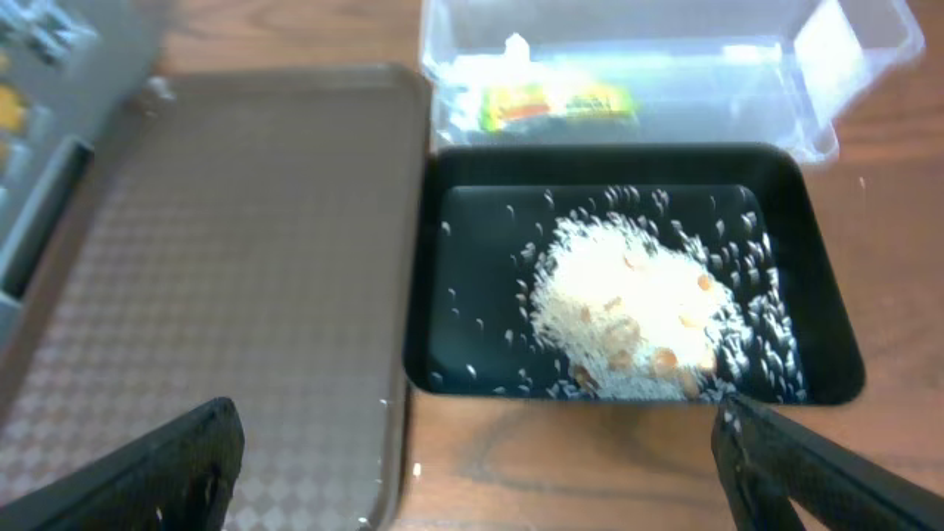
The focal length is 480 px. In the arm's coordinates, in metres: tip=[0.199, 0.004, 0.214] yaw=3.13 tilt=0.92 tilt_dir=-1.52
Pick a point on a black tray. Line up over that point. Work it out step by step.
Black tray: at (723, 183)
Going straight down, the gripper lands at: (499, 492)
Error right in the image ~ 0.179 m
Error up in the image ~ 0.217 m
Image right, in the arm's axes = (cos(yaw), sin(yaw)) = (cos(3.13), sin(3.13)) = (-1.000, 0.012)
Image up, in the arm's axes = (-sin(yaw), cos(yaw)) = (-0.012, -1.000)
Move = error right * image right + error up * image up = 0.179 * (-1.000, 0.012) + 0.217 * (-0.012, -1.000) = (-0.182, -0.215) m
Goal = tip + move = (0.199, 0.004) + (-0.182, -0.215) = (0.017, -0.211) m
Distance to move = sqrt((-0.182)**2 + (-0.215)**2) = 0.282 m
Lined up before moving (within 0.02 m)? 0.282 >= 0.02, so no
